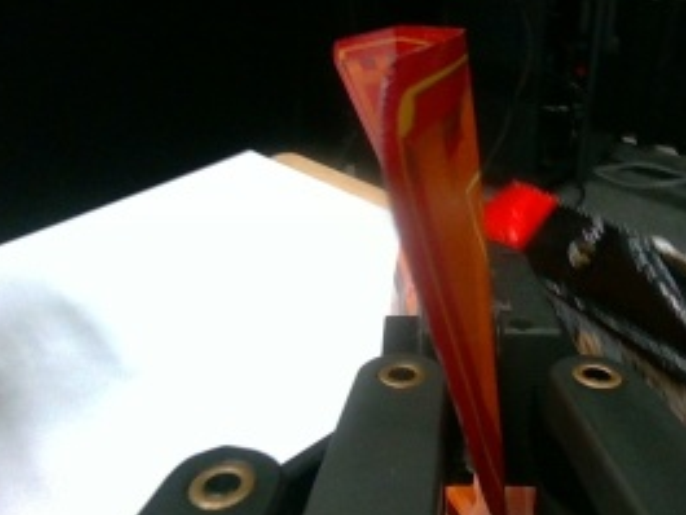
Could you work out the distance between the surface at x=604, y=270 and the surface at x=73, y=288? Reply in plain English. Approximately 21.2 in.
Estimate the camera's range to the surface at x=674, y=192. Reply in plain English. I'd estimate 70.9 in.
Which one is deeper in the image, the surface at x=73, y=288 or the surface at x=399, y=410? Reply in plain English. Probably the surface at x=73, y=288.
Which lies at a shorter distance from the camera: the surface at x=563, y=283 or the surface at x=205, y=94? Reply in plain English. The surface at x=563, y=283 sits closer.
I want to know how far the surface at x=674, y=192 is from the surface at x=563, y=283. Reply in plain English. I'd say 76.4 in.
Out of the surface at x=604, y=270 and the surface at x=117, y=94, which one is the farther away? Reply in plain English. It would be the surface at x=117, y=94.
